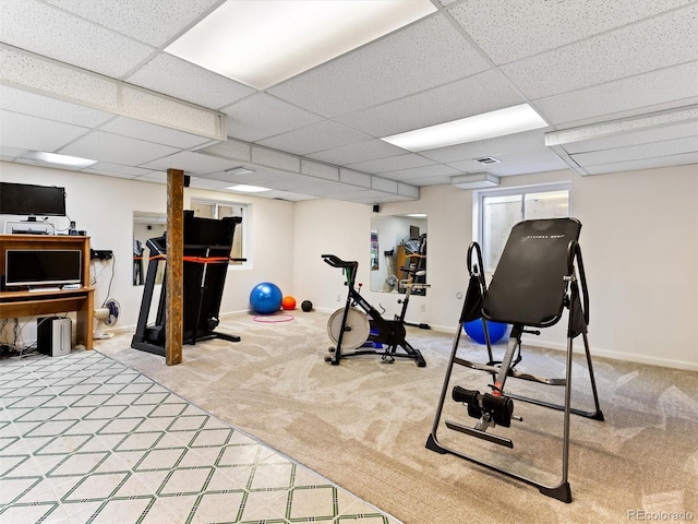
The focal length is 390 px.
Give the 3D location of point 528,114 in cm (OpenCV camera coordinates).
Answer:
(143, -118, 310)

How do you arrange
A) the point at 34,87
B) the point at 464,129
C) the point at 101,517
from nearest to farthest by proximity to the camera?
the point at 101,517, the point at 34,87, the point at 464,129

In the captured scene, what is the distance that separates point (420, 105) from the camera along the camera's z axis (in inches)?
113

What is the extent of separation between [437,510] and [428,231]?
502 cm

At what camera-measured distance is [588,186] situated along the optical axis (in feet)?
16.4

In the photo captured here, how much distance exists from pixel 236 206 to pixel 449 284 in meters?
4.46

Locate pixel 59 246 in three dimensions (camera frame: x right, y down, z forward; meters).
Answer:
(-3.70, -0.20, 4.96)

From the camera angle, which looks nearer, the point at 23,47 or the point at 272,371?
the point at 23,47

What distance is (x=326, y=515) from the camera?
6.15 feet

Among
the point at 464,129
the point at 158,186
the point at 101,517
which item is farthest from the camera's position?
the point at 158,186

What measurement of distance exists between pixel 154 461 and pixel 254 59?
8.08 ft

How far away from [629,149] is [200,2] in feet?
12.8

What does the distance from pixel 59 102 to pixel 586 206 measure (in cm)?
554

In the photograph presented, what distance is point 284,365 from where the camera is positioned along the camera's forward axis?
14.2 feet

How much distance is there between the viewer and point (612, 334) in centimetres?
486

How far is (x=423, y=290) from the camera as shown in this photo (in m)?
6.64

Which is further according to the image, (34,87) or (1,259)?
(1,259)

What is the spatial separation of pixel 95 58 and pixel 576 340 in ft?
19.0

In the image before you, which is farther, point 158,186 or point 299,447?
point 158,186

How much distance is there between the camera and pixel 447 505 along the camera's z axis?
1961 mm

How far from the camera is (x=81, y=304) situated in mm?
5043

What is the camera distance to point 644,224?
4.63 meters

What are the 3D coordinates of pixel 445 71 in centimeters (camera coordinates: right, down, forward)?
(58, -115, 234)
